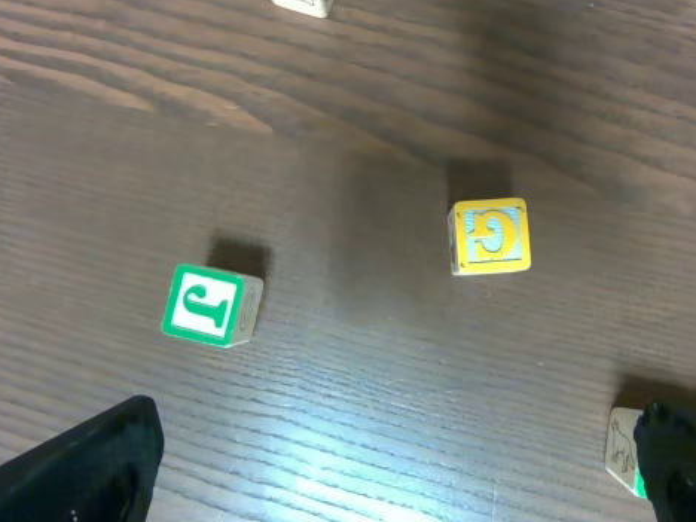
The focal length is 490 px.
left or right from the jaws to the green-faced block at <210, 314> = Left.
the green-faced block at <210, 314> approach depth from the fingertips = 9.9 centimeters.
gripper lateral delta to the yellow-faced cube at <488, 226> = 4.0 centimeters to the right.
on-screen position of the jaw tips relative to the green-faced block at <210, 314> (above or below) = Below.
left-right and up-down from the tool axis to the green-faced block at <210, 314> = 7.6 centimeters to the left, then 3.9 centimeters down.
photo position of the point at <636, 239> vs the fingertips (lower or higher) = Higher.
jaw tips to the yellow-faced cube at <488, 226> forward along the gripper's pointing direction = 11.6 centimeters.
